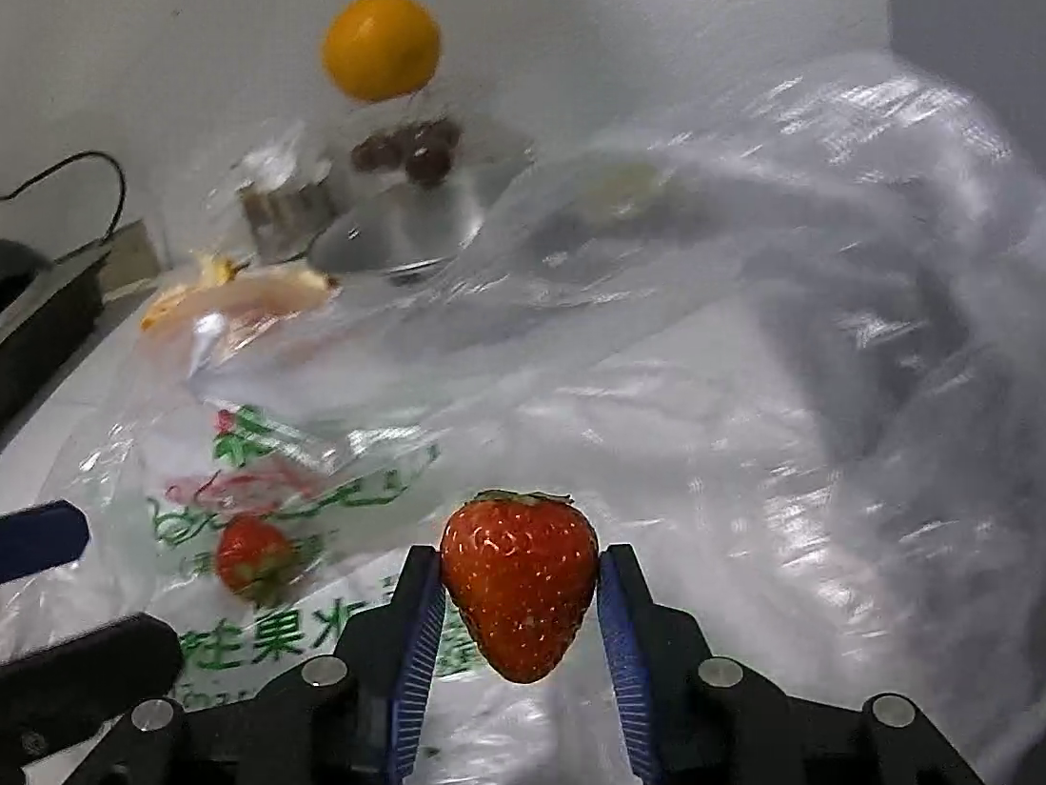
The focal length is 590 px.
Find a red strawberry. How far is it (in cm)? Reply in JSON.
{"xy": [519, 585], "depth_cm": 10.9}
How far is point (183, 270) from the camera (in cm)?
61.4
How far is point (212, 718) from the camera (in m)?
0.068
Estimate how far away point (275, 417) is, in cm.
17.7
